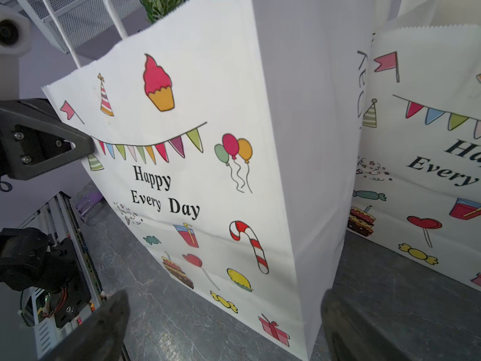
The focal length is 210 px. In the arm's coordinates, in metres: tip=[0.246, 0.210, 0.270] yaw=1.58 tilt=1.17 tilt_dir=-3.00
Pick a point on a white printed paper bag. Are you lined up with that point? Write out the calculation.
White printed paper bag: pixel (216, 106)
Spot straight below the gripper: (269, 337)
Error right in the picture ≈ 0.015 m (as if seen from straight overhead; perspective puts the point's pixel left of the landing spot)
Error up in the picture ≈ 0.057 m
Picture right, in the arm's axes = (cos(yaw), sin(yaw)) = (cos(1.58), sin(1.58)) = (-0.009, 1.000)
Picture up, in the arm's axes = (-sin(yaw), cos(yaw)) = (-1.000, -0.009)
Move = error right · picture right + error up · picture up = 0.015 · (-0.009, 1.000) + 0.057 · (-1.000, -0.009) = (-0.057, 0.014) m
New position = tip + move = (0.246, 0.210) + (-0.057, 0.014) = (0.189, 0.224) m
Length of the move = √((-0.057)² + 0.014²) = 0.059 m
Lined up (within 0.02 m)? 0.059 ≥ 0.02, so no
